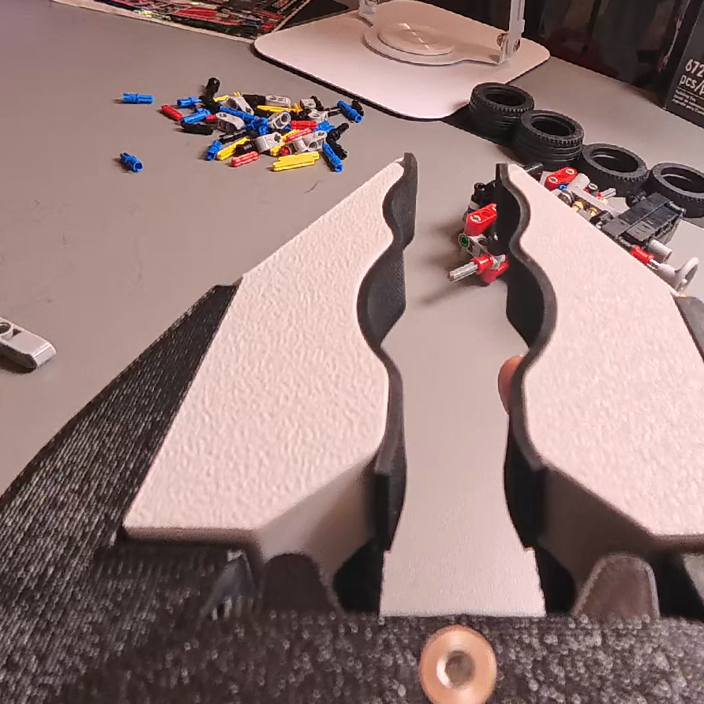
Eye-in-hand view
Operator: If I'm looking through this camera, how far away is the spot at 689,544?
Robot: Approx. 0.063 m
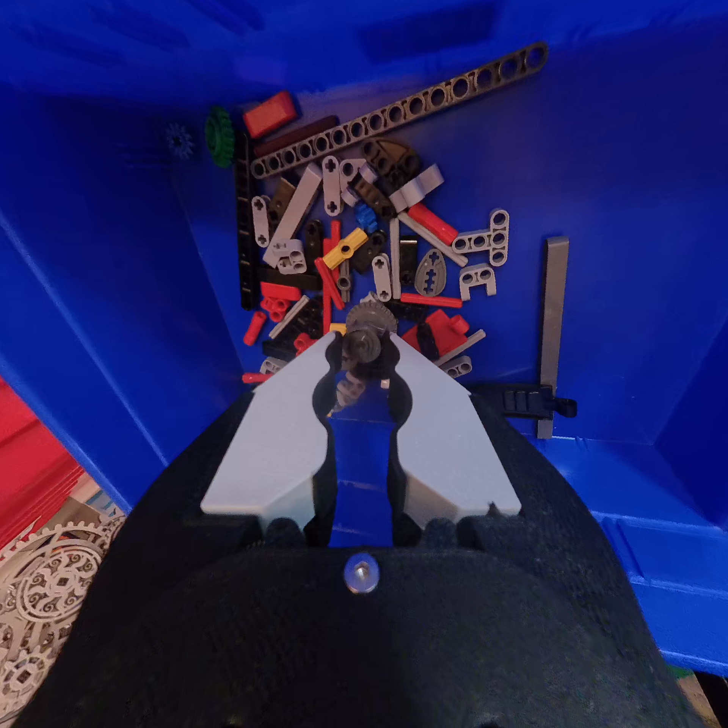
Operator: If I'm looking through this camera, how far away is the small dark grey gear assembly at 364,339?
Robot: Approx. 0.139 m
